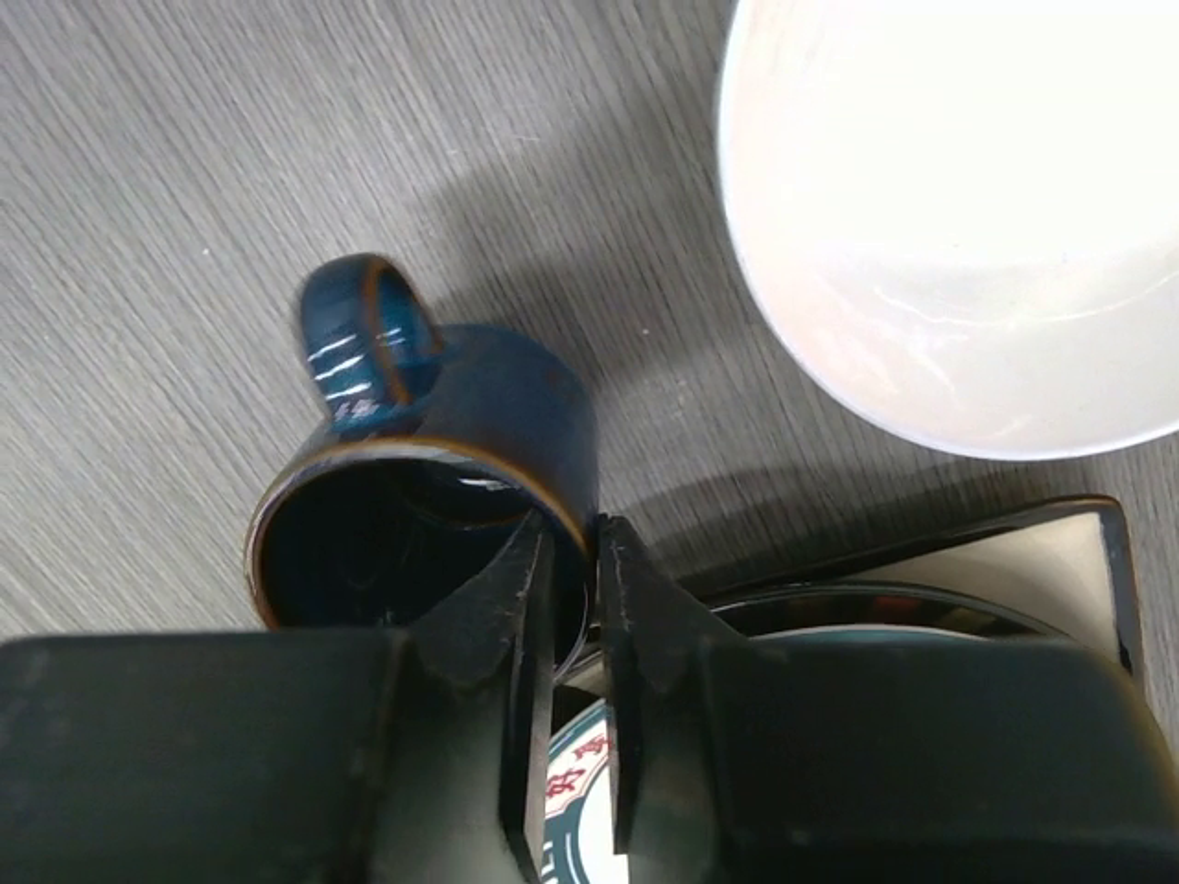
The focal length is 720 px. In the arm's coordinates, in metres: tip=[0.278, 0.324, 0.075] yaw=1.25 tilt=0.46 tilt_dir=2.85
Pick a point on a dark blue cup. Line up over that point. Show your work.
Dark blue cup: at (461, 431)
Going straight down, the gripper lands at: (578, 528)
Offset right in the image ≈ -0.019 m
Offset up in the image ≈ 0.028 m
Image right, in the arm's axes = (cos(yaw), sin(yaw)) = (cos(1.25), sin(1.25)) = (0.315, 0.949)
Image up, in the arm's axes = (-sin(yaw), cos(yaw)) = (-0.949, 0.315)
Move = offset right · image right + offset up · image up = -0.019 · (0.315, 0.949) + 0.028 · (-0.949, 0.315) = (-0.033, -0.009) m
Target = tip + move = (0.278, 0.324) + (-0.033, -0.009) = (0.245, 0.315) m
Length of the move = √((-0.033)² + (-0.009)²) = 0.034 m
Lined up to begin with (within 0.02 m)? 0.034 ≥ 0.02, so no
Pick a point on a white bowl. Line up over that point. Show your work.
White bowl: at (951, 174)
Going straight down, the gripper lands at: (578, 528)
Offset right in the image ≈ 0.082 m
Offset up in the image ≈ 0.067 m
Image right, in the arm's axes = (cos(yaw), sin(yaw)) = (cos(1.25), sin(1.25)) = (0.315, 0.949)
Image up, in the arm's axes = (-sin(yaw), cos(yaw)) = (-0.949, 0.315)
Move = offset right · image right + offset up · image up = 0.082 · (0.315, 0.949) + 0.067 · (-0.949, 0.315) = (-0.038, 0.099) m
Target = tip + move = (0.278, 0.324) + (-0.038, 0.099) = (0.240, 0.423) m
Length of the move = √((-0.038)² + 0.099²) = 0.106 m
Lined up to begin with (within 0.02 m)? 0.106 ≥ 0.02, so no
